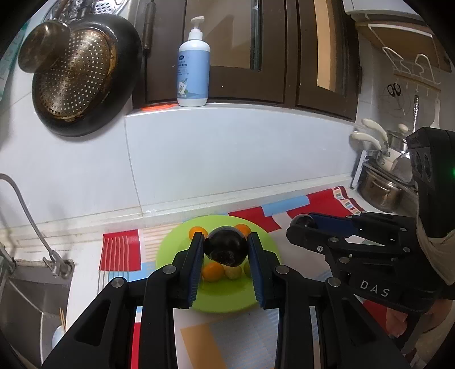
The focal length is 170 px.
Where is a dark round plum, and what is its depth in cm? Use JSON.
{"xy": [226, 246], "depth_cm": 10.5}
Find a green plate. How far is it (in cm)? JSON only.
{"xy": [226, 295], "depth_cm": 23.0}
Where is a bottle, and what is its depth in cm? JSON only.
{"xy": [193, 63], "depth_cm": 23.5}
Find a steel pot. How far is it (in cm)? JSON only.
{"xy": [375, 195], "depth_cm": 44.2}
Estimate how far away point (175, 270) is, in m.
0.074
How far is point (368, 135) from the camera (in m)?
0.402
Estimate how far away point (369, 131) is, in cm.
47.4
